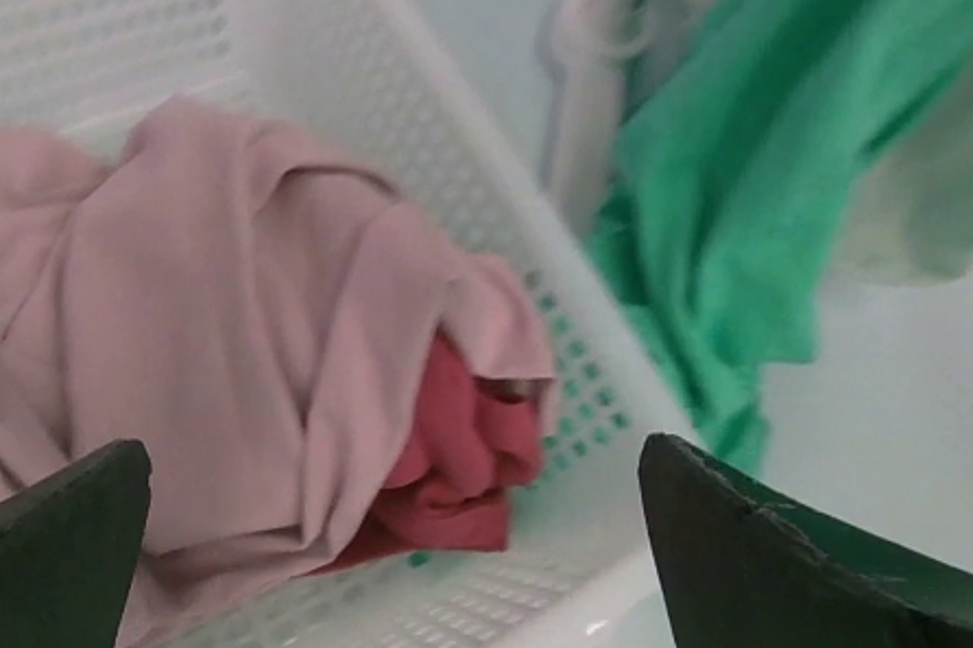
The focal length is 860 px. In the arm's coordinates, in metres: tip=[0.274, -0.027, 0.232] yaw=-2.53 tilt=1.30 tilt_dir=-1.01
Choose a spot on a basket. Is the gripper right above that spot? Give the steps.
Basket: at (73, 5)
Where the gripper would land: (313, 610)
Gap right in the image ≈ -0.116 m
Gap up in the image ≈ 0.244 m
Image right, in the arm's axes = (cos(yaw), sin(yaw)) = (cos(-2.53), sin(-2.53)) = (-0.819, -0.574)
Image up, in the arm's axes = (-sin(yaw), cos(yaw)) = (0.574, -0.819)
Move = gap right * image right + gap up * image up = -0.116 * (-0.819, -0.574) + 0.244 * (0.574, -0.819) = (0.235, -0.133) m
Target = tip + move = (0.274, -0.027) + (0.235, -0.133) = (0.509, -0.160) m
Distance to move = sqrt(0.235^2 + (-0.133)^2) = 0.270 m
Lined up (within 0.02 m)? 0.270 >= 0.02, so no
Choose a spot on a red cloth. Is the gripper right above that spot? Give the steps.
Red cloth: at (474, 435)
Where the gripper would land: (313, 610)
Gap right in the image ≈ 0.052 m
Gap up in the image ≈ 0.053 m
Image right, in the arm's axes = (cos(yaw), sin(yaw)) = (cos(-2.53), sin(-2.53)) = (-0.819, -0.574)
Image up, in the arm's axes = (-sin(yaw), cos(yaw)) = (0.574, -0.819)
Move = gap right * image right + gap up * image up = 0.052 * (-0.819, -0.574) + 0.053 * (0.574, -0.819) = (-0.012, -0.073) m
Target = tip + move = (0.274, -0.027) + (-0.012, -0.073) = (0.262, -0.100) m
Distance to move = sqrt((-0.012)^2 + (-0.073)^2) = 0.074 m
Lined up (within 0.02 m)? 0.074 >= 0.02, so no
